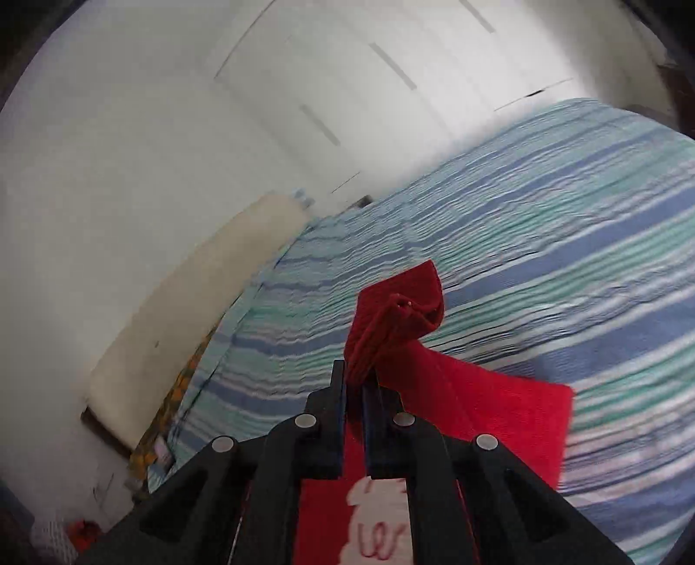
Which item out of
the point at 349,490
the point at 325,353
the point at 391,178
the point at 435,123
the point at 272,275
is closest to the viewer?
the point at 349,490

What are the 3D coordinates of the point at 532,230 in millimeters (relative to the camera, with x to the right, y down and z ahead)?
(367, -141, 437)

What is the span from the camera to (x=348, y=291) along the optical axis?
33.20 inches

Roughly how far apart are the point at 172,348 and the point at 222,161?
4.695 feet

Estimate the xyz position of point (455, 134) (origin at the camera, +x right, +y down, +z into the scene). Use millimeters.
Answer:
(757, -1188, 1547)

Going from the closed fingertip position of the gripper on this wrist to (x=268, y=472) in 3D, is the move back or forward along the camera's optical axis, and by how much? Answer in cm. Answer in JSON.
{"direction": "back", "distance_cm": 7.4}

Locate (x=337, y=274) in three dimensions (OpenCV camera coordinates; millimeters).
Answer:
(-47, -93, 1002)

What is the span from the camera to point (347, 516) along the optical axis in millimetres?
288

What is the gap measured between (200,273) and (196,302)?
0.14m

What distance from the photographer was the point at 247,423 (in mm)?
637

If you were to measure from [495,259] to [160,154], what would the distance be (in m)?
2.00

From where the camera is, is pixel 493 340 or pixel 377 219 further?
pixel 377 219

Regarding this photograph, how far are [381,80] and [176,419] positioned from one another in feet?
7.27

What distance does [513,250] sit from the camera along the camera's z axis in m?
0.45

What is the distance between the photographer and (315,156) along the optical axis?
2.01 m

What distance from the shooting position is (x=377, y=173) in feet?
6.47

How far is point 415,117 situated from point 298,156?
1030mm

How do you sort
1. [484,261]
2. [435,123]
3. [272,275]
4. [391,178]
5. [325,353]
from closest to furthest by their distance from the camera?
[484,261]
[325,353]
[272,275]
[435,123]
[391,178]

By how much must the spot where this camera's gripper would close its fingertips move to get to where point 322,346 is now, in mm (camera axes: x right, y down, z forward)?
(-75, 86, 566)

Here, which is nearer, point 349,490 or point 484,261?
point 349,490

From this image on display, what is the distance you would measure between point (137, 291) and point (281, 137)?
1692 mm

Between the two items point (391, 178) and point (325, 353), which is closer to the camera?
point (325, 353)

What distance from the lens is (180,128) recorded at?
1.38 m

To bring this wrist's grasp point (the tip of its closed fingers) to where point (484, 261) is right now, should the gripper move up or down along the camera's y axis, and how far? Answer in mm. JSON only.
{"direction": "up", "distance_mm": 114}

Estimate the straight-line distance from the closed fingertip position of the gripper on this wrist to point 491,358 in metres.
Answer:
0.29

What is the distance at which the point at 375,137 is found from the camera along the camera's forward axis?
1.76 metres

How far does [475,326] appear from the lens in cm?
40.1
